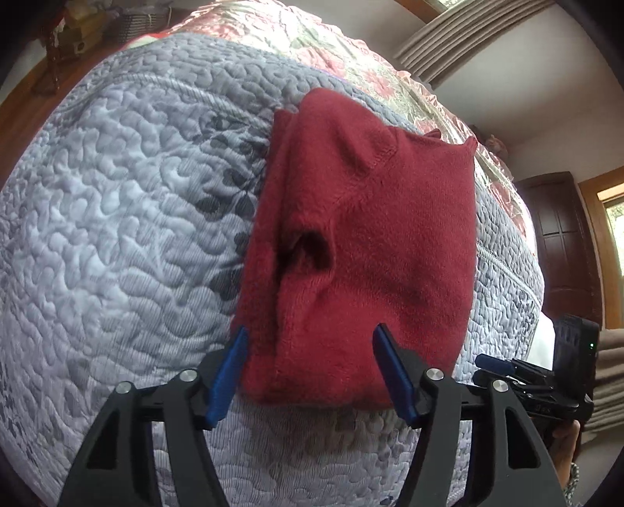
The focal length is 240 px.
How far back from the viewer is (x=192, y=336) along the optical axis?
0.143 meters

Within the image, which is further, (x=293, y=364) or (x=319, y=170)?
(x=319, y=170)

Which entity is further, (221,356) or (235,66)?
(235,66)

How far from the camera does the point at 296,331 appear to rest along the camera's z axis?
14.0 centimetres

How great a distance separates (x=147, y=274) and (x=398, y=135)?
9.97 inches

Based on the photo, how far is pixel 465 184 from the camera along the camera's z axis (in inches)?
8.49

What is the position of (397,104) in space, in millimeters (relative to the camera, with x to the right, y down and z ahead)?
(321, -603, 708)

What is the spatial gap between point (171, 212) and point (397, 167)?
0.624 feet

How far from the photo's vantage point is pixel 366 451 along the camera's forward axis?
182 millimetres

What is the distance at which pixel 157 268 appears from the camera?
13.9 centimetres

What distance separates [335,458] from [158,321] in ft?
0.626

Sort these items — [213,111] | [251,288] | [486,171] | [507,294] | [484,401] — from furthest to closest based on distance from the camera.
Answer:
[486,171]
[507,294]
[213,111]
[251,288]
[484,401]

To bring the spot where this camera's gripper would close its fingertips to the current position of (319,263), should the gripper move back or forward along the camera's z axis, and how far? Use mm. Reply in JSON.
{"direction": "forward", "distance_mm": 27}

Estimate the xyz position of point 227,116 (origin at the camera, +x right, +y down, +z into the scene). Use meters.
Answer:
(-0.081, -0.143, 0.186)

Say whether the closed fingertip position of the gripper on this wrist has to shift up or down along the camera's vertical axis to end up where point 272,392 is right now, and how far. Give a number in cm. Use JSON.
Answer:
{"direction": "down", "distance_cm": 4.4}

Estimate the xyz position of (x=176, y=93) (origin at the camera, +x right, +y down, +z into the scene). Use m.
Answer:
(-0.131, -0.165, 0.157)

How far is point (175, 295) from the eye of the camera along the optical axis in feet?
0.467

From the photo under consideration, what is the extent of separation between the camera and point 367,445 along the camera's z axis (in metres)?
0.185

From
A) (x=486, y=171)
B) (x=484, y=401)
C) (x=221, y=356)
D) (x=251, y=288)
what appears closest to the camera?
(x=484, y=401)

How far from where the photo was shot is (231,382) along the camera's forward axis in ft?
0.275

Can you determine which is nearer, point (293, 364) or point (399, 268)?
point (293, 364)

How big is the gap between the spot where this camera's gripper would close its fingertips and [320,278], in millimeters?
37

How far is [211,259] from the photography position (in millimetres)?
165

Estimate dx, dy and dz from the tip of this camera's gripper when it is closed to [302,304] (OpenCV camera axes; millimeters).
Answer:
(-5, -11, 16)

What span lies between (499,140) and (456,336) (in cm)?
190.8

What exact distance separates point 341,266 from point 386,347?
79 millimetres

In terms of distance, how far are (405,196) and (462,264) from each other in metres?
0.087
